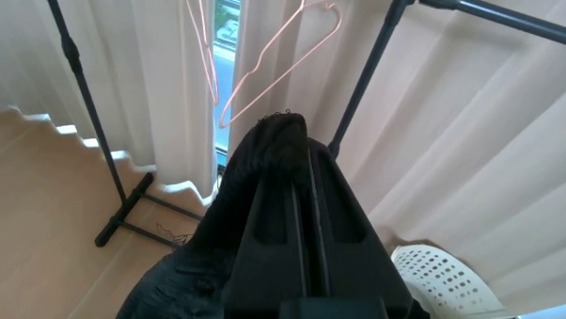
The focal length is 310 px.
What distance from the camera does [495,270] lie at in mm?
1154

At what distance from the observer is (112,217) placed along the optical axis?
1333 mm

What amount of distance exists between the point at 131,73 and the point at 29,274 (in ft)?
2.89

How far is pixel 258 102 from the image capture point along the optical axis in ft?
3.16

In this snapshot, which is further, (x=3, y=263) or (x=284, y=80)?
(x=3, y=263)

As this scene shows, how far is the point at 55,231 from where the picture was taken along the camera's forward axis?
4.174 ft

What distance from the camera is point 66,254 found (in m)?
1.23

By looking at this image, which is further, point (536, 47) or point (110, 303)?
point (110, 303)

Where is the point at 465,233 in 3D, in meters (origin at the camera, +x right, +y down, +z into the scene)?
(0.634, 0.258, 1.074)

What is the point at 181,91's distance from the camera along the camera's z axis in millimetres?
1073

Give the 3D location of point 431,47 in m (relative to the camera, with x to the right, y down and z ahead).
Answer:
(0.339, -0.256, 0.709)

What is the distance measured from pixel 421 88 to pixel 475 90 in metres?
0.12

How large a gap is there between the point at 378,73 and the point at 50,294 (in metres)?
1.38

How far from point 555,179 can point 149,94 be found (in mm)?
1217

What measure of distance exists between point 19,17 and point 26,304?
1044 millimetres

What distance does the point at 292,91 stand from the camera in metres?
0.86

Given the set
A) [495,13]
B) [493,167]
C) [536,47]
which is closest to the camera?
[495,13]

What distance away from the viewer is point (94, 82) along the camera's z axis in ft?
3.91

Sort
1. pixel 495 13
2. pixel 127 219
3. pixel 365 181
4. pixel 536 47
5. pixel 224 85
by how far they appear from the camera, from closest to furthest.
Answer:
pixel 495 13 < pixel 536 47 < pixel 224 85 < pixel 365 181 < pixel 127 219

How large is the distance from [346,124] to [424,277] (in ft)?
3.29

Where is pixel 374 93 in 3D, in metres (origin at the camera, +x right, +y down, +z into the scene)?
(0.232, -0.167, 0.786)

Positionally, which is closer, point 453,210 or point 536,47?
point 536,47

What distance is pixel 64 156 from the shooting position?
1.51 metres
